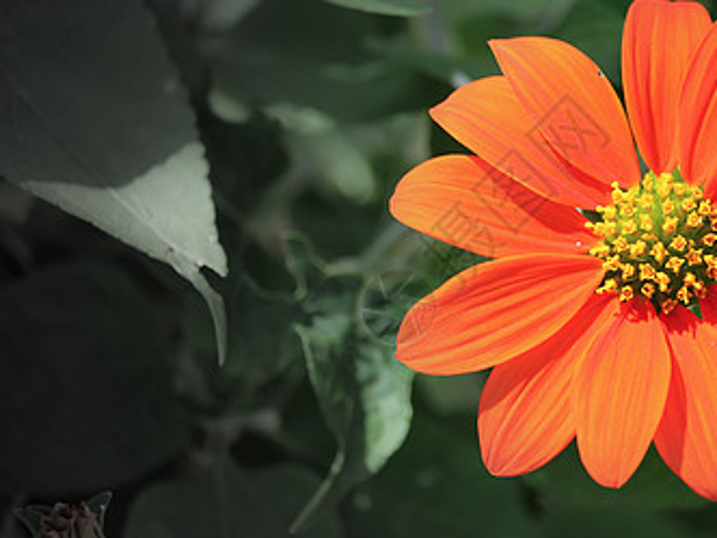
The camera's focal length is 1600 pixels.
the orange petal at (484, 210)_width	0.012 metres
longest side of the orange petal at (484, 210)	0.028 metres
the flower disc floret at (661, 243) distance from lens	0.236 metres
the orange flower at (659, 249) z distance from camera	0.234 metres
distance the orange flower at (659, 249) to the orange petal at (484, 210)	0.029 metres
